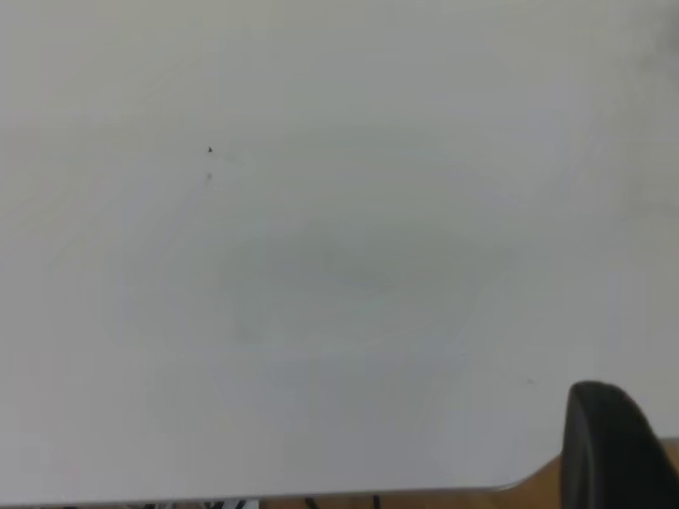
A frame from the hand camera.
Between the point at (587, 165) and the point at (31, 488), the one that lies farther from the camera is the point at (587, 165).
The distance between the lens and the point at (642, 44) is 569 mm.
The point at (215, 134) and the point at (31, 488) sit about 255 mm from each other.
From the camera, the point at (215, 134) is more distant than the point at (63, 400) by 75 mm.
